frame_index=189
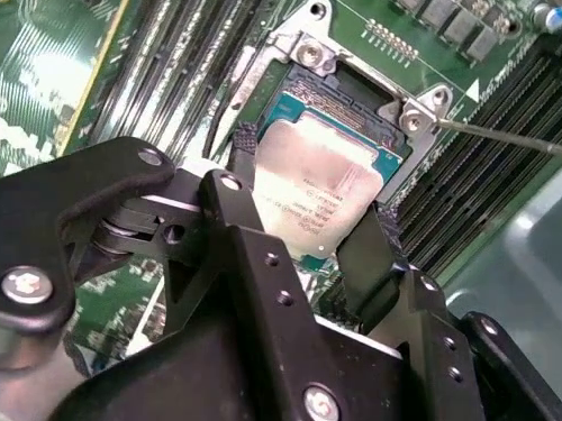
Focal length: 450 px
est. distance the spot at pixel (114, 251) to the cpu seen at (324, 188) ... 2.8 in
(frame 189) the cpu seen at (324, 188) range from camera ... 5.8 in
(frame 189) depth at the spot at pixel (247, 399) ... 2.5 in
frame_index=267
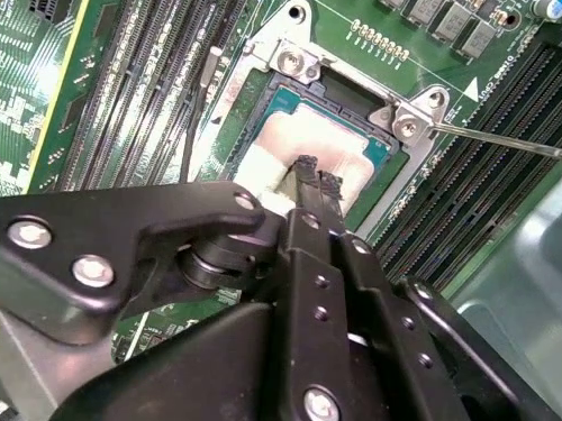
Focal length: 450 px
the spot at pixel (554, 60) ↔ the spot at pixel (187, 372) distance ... 6.1 in
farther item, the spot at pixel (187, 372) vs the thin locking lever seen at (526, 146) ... the thin locking lever seen at (526, 146)
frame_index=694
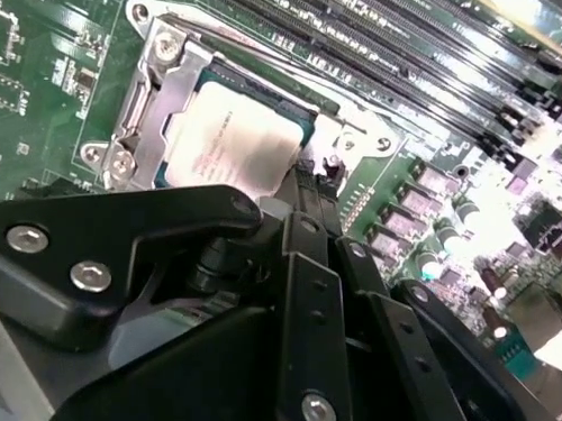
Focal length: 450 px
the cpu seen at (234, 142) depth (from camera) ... 6.2 in
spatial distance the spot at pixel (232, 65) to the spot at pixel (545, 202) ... 5.0 in
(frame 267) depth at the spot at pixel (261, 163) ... 6.2 in
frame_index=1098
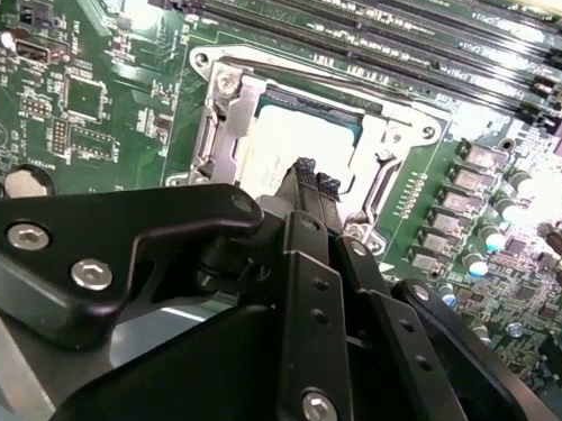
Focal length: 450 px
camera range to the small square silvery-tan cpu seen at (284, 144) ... 7.1 in
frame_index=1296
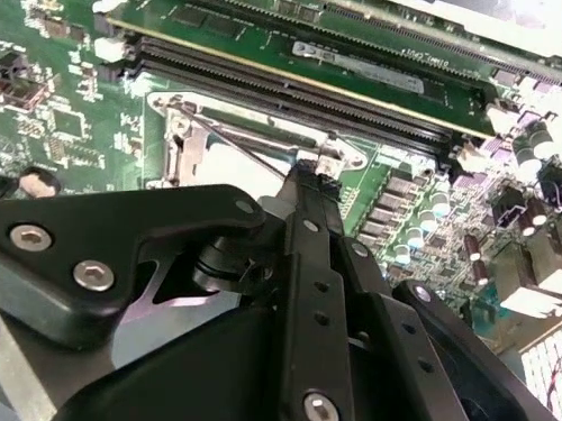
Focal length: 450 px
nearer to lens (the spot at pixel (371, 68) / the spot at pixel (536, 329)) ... the spot at pixel (371, 68)
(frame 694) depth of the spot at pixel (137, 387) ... 2.4 in
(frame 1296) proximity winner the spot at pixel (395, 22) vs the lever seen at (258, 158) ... the spot at pixel (395, 22)
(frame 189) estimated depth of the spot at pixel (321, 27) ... 6.1 in
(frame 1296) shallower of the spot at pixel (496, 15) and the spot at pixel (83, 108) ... the spot at pixel (496, 15)
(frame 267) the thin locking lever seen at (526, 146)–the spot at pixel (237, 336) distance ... 3.5 in
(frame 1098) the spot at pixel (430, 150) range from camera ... 7.2 in
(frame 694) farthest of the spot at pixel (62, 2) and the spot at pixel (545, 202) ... the spot at pixel (545, 202)
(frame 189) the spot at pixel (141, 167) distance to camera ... 3.9 in
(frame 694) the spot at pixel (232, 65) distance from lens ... 5.9 in
